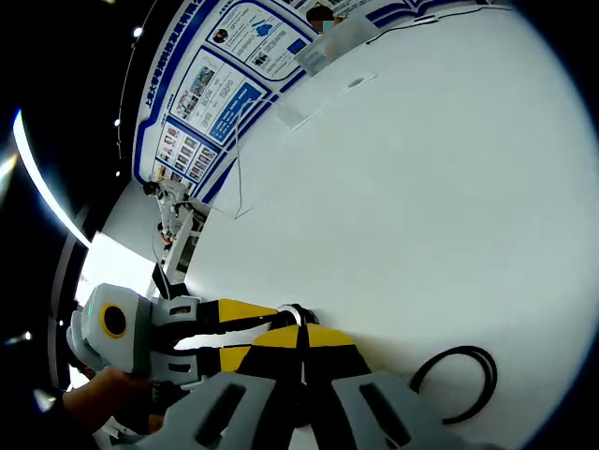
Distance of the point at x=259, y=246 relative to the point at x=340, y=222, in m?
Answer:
0.133 metres
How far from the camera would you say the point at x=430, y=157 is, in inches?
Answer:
4.9 inches
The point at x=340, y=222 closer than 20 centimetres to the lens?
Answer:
Yes
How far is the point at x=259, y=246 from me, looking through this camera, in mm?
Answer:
263 millimetres
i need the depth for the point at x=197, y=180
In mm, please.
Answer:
3117 millimetres
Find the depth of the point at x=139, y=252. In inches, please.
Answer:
118.9 inches
